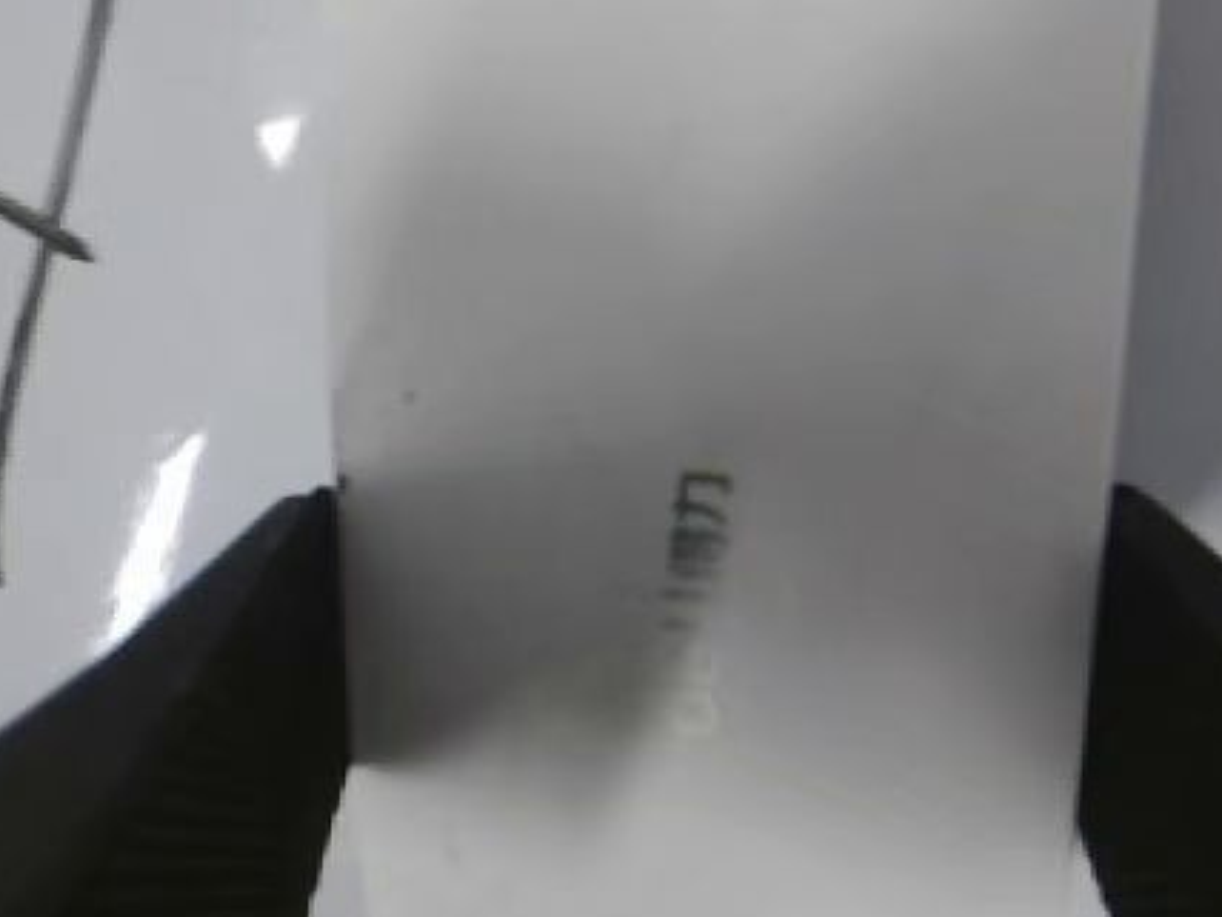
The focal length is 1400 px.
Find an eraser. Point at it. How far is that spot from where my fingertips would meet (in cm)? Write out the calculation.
Where the fingertips would meet: at (703, 584), depth ~ 12.1 cm
Eraser: at (738, 372), depth ~ 10.6 cm
Ahead = object depth - fingertip depth = 10.6 - 12.1 = -1.5 cm
Right of the fingertips ~ 0.3 cm
Down from the fingertips ~ -1.9 cm
Distance = sqrt(ahead**2 + right**2 + down**2) = sqrt((-1.5)**2 + 0.3**2 + (-1.9)**2) = 2.4 cm
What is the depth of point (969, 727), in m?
0.112
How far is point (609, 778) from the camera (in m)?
0.115
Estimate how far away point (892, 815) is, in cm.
11.4
